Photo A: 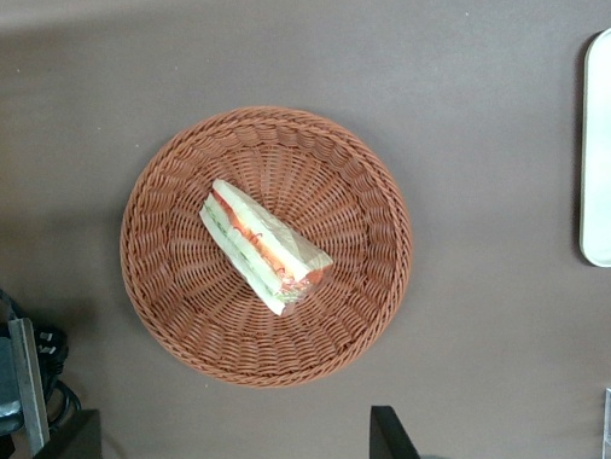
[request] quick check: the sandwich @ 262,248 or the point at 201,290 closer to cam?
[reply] sandwich @ 262,248
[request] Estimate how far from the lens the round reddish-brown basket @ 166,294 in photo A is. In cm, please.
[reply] 50.1
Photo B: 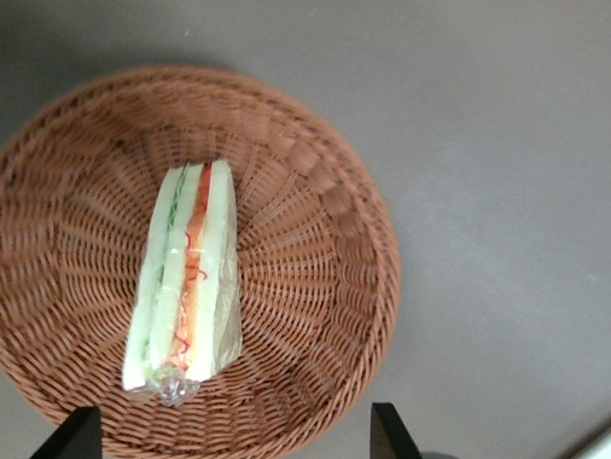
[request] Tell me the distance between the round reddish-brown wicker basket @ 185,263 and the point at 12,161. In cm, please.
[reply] 13.2
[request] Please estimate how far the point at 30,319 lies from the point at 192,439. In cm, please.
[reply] 15.1
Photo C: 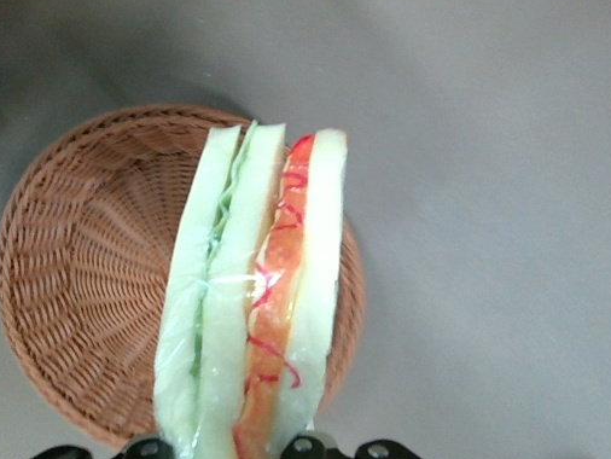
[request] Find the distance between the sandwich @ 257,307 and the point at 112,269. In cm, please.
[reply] 32.6
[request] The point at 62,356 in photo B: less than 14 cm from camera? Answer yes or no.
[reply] no
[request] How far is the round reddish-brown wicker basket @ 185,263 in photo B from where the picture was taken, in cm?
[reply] 27.5
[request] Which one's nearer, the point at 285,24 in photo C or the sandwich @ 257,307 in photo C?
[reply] sandwich @ 257,307 in photo C
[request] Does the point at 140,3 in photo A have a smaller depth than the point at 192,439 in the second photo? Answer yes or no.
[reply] no
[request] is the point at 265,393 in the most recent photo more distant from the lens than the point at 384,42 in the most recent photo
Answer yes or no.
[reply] no
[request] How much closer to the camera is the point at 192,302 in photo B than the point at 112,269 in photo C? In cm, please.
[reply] 13.8
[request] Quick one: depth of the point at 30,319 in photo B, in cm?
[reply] 34.2
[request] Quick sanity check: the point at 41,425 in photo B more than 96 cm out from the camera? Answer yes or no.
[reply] no
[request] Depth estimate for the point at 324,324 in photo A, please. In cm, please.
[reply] 53.0
